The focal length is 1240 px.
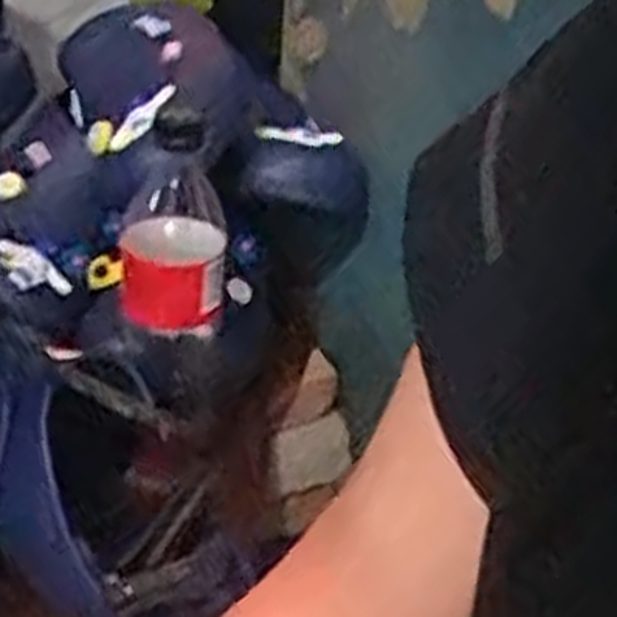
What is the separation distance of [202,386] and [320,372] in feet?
0.444

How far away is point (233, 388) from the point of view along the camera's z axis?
90.4 centimetres

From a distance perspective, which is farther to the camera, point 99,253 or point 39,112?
point 39,112

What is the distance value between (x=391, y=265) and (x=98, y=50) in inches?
11.34

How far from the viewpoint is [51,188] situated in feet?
3.032

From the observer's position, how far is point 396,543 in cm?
40.0

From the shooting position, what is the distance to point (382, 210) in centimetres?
96.9

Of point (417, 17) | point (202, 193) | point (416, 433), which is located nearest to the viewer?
point (416, 433)

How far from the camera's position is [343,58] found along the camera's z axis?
3.143 feet

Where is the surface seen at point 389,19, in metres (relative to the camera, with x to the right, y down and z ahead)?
(0.059, -0.210, 0.884)

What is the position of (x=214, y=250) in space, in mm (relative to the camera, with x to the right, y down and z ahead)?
(-57, -35, 751)

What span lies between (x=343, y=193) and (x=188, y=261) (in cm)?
23.9

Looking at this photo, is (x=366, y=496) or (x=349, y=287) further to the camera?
(x=349, y=287)

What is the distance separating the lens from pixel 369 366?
1.024 m

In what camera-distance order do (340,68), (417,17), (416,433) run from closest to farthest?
(416,433) < (417,17) < (340,68)

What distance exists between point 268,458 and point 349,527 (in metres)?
0.560

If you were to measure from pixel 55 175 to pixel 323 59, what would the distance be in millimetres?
237

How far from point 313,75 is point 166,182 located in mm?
305

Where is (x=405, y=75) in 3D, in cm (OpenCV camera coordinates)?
(6.9, -16.6, 86.7)

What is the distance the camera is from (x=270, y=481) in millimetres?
971

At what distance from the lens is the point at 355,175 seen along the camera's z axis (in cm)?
94.8

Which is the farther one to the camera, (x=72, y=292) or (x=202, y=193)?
(x=72, y=292)

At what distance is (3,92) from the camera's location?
990 mm
